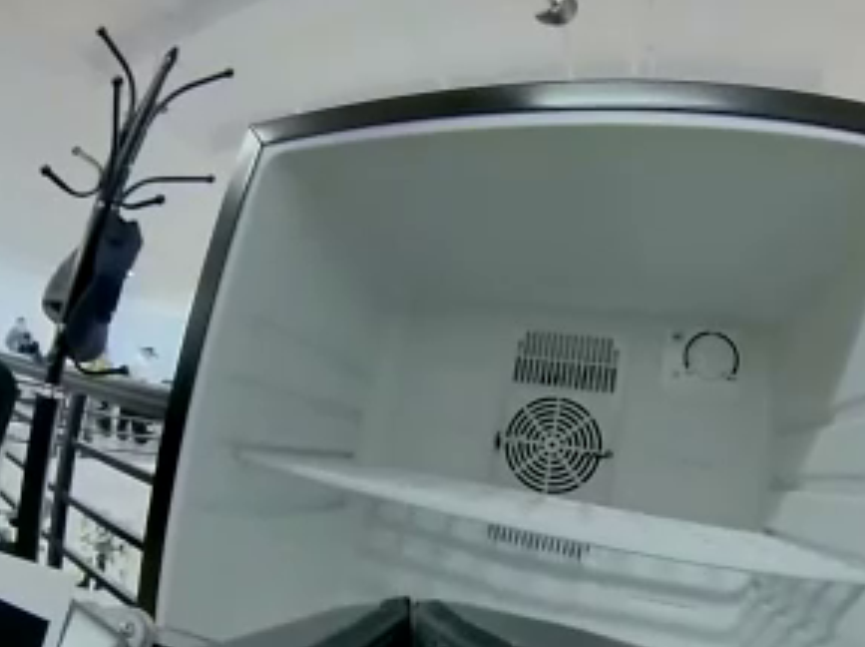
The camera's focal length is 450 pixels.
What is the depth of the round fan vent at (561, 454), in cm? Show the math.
Real span ≈ 8.8 cm
Edges: (517, 410), (587, 480)
Apparent span = √((587 - 517)² + (480 - 410)²) = 99 px
Depth = focal length × real span / apparent span = 450 × 8.8 / 99 = 40.0 cm
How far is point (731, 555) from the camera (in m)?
0.182
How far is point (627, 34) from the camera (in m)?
2.384
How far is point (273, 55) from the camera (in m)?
3.182
